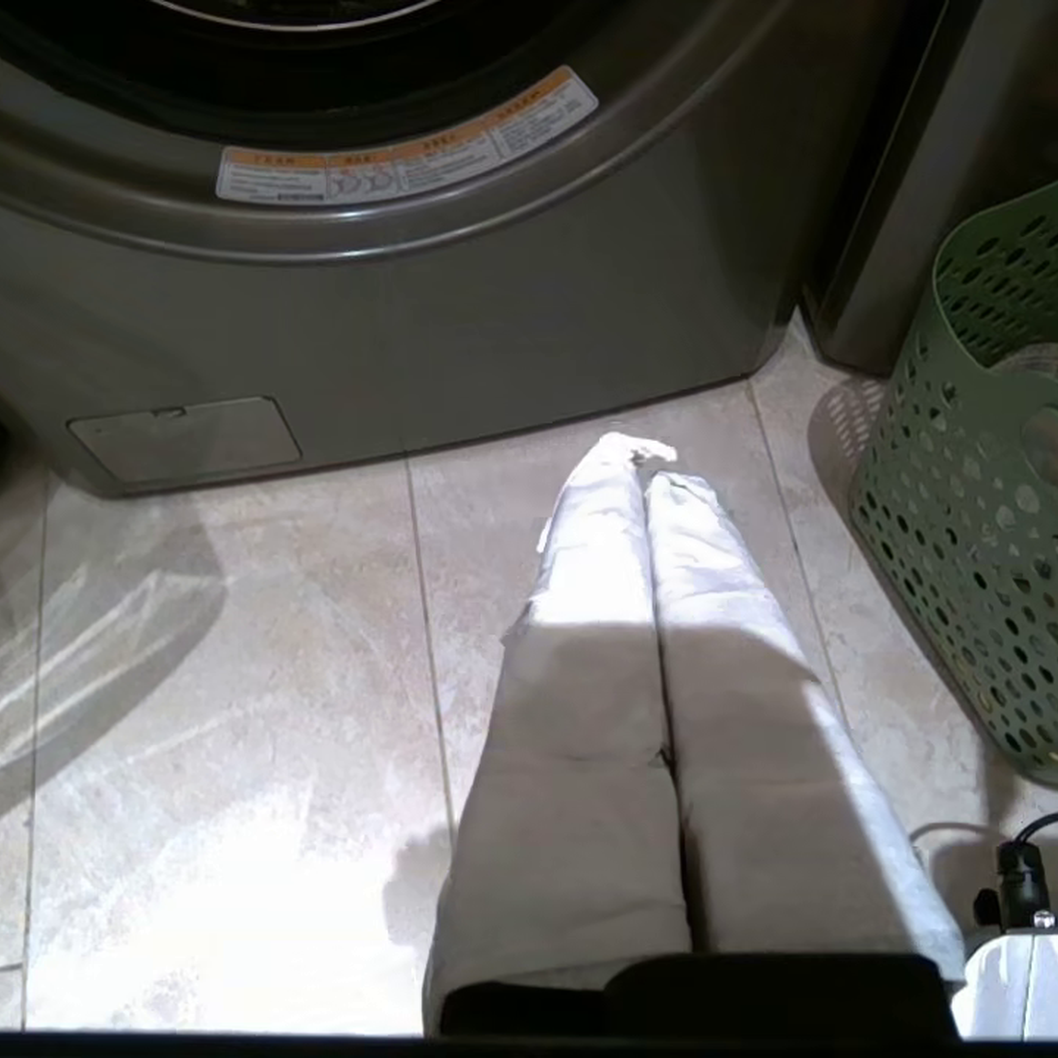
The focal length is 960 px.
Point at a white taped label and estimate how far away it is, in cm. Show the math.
Location: (281, 178)
Edges: (218, 195), (597, 104)
Size in the image = √((597 − 218)² + (195 − 104)²) = 390 px
Real size ≈ 23.8 cm
Depth = focal length × real size ÷ size in the image = 960 × 23.8 ÷ 390 = 58.6 cm
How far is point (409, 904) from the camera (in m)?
0.724
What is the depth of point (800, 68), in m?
0.565
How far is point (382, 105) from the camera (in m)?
0.563
